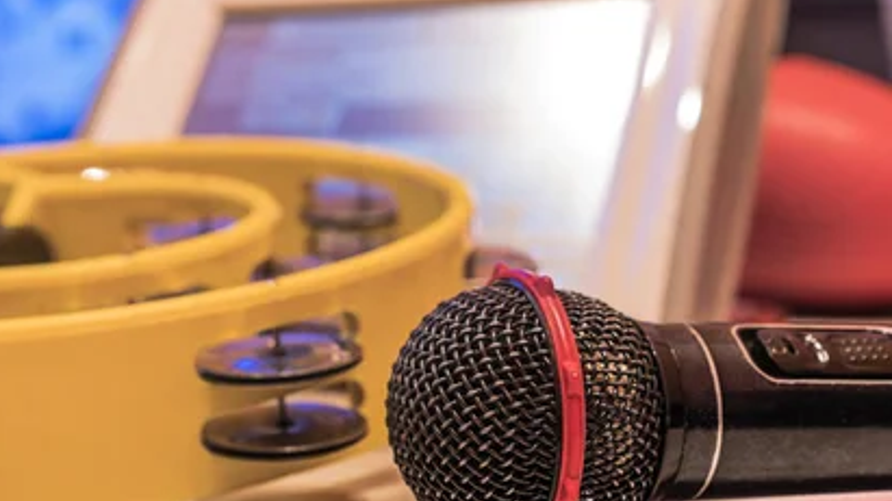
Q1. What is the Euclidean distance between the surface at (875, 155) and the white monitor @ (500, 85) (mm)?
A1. approximately 154 mm

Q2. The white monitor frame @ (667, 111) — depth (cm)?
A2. approximately 73.6 cm

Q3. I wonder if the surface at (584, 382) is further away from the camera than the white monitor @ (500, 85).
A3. no

